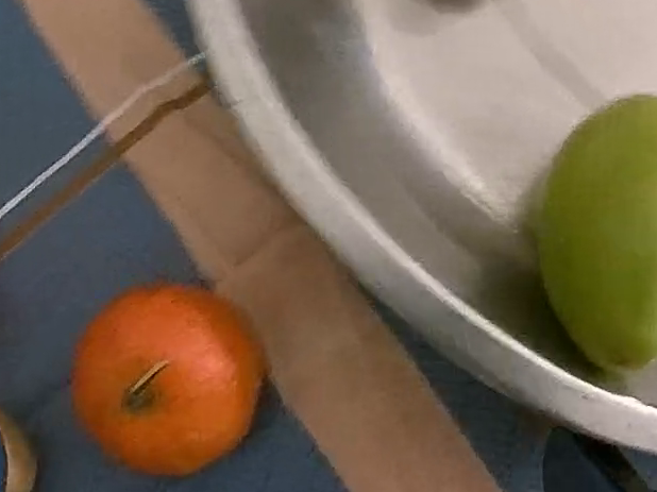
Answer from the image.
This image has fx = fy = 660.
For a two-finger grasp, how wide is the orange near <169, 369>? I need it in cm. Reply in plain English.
I'd estimate 3.5 cm.
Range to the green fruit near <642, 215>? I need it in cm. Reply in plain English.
Roughly 8.6 cm.
